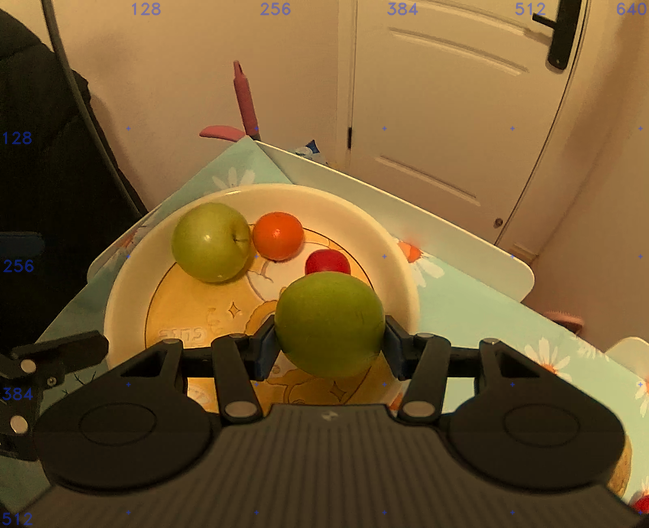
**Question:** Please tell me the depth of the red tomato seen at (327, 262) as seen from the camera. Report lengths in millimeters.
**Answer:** In camera coordinates, the red tomato seen at (327, 262) has a depth of 191 millimeters.

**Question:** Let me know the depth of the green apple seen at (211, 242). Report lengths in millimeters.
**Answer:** The depth of the green apple seen at (211, 242) is 176 millimeters.

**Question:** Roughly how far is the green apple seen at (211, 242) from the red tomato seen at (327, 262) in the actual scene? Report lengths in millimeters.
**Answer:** A straight line from the green apple seen at (211, 242) to the red tomato seen at (327, 262) would be 74 millimeters long.

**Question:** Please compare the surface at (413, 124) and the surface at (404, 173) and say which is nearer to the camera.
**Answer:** In the comparison between the surface at (413, 124) and the surface at (404, 173), the closer to the camera is the surface at (413, 124).

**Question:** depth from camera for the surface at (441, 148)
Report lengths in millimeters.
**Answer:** In this image, the depth of the surface at (441, 148) is roughly 1044 millimeters.

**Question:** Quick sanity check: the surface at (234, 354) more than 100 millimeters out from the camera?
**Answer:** no

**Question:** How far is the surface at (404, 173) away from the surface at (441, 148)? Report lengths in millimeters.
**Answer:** The actual distance between the surface at (404, 173) and the surface at (441, 148) is close to 228 millimeters.

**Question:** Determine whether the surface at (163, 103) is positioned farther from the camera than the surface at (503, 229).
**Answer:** no

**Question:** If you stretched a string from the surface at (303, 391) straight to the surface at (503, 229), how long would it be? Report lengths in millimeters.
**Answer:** The surface at (303, 391) and the surface at (503, 229) sit about 1199 millimeters from each other.

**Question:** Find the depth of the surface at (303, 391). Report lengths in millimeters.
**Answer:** Seen from the camera, the surface at (303, 391) lies at a depth of 162 millimeters.

